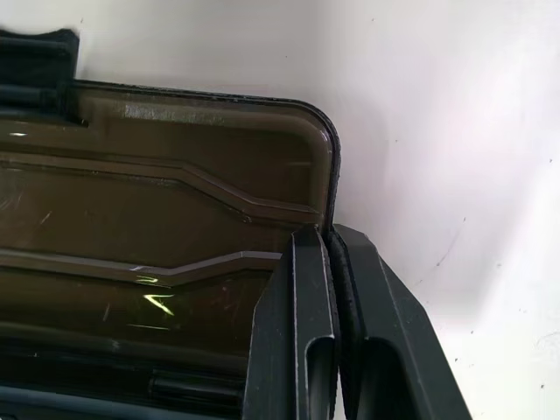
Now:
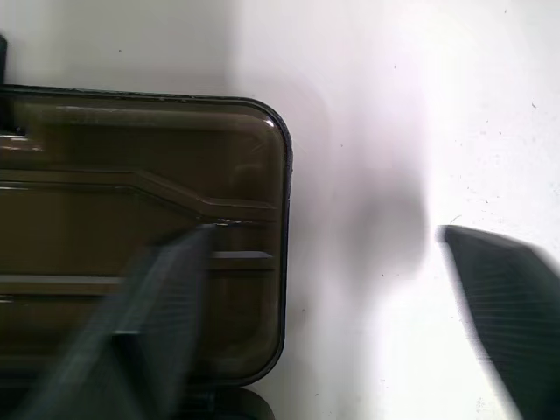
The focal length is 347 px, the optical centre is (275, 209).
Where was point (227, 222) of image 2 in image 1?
moved
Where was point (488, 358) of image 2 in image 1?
on the gripper
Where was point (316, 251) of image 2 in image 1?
hidden
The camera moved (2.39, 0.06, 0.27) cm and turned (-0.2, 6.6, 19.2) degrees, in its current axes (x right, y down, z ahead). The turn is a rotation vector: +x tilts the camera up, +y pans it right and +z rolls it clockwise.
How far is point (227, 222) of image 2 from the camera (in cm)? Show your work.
Same point in image 1: it moved, so can't triangulate
Estimated depth ≈ 9.5 cm
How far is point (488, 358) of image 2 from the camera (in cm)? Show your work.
Same point in image 1: it moves with the camera, so can't triangulate
Estimated depth ≈ 7.7 cm
